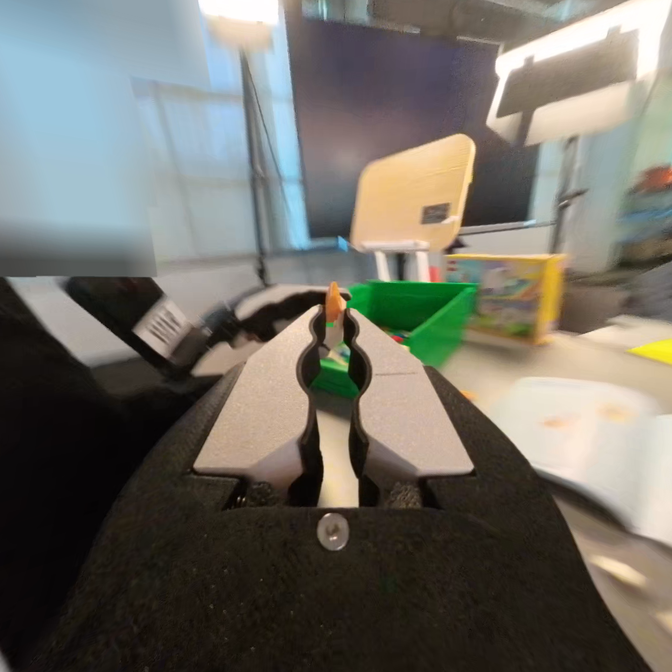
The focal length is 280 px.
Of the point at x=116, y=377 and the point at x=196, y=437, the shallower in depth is the point at x=196, y=437.
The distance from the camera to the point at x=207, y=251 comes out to 9 feet.
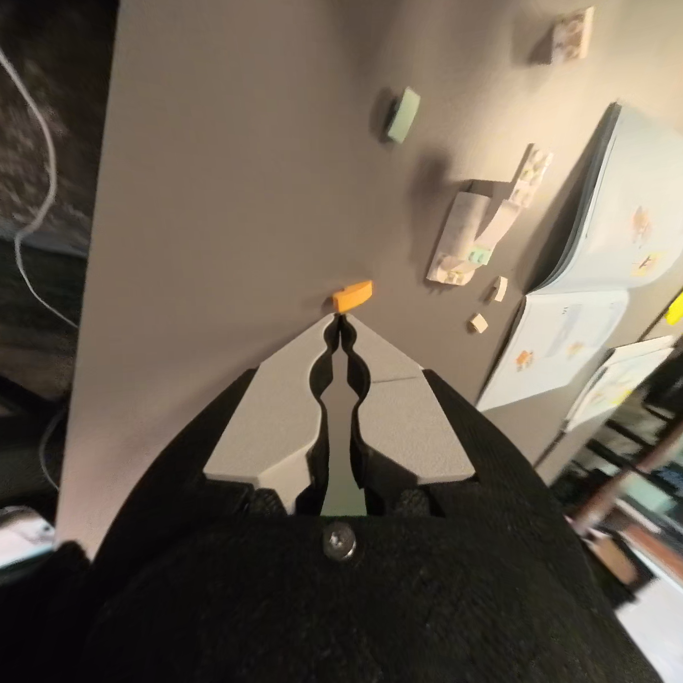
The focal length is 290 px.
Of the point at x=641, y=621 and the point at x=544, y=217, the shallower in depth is the point at x=544, y=217.
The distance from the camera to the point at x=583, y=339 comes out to 1 foot.
